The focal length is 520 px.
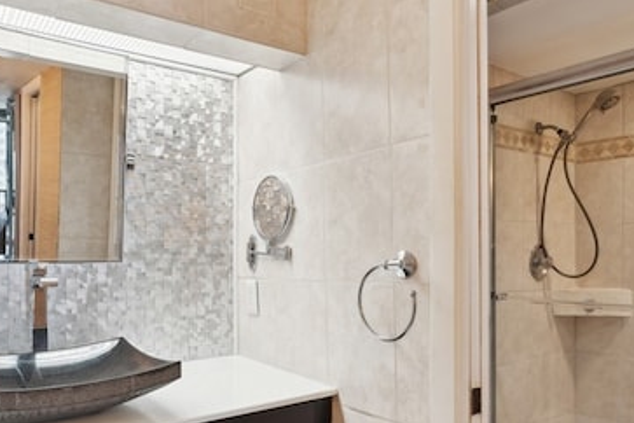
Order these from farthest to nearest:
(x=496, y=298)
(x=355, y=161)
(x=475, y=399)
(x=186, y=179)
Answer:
(x=496, y=298), (x=186, y=179), (x=355, y=161), (x=475, y=399)

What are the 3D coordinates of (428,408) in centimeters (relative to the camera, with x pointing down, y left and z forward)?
(50, -28, 130)

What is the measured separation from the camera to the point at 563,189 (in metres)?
2.87

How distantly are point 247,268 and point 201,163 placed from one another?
0.45m

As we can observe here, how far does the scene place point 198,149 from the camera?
6.71 ft

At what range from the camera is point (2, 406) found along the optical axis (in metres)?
1.04

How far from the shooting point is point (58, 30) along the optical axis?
5.49ft

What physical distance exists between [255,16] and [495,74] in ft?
5.17

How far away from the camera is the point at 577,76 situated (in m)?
2.35

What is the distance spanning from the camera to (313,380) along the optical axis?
1.65 m

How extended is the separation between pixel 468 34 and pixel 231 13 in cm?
70

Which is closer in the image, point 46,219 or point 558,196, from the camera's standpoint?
point 46,219

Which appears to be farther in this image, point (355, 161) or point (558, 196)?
point (558, 196)

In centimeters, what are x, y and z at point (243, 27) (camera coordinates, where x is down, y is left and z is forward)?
(-56, 23, 163)

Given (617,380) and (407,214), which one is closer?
(407,214)

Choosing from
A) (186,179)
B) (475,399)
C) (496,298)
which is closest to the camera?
(475,399)

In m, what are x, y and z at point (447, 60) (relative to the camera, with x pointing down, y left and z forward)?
(-0.36, -0.31, 1.32)

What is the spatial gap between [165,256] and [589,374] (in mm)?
2362

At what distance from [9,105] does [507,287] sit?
2.31 m

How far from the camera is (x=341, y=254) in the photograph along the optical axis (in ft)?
5.20

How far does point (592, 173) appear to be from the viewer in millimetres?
2885

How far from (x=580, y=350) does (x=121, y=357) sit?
2.45m

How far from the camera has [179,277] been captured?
1947 millimetres
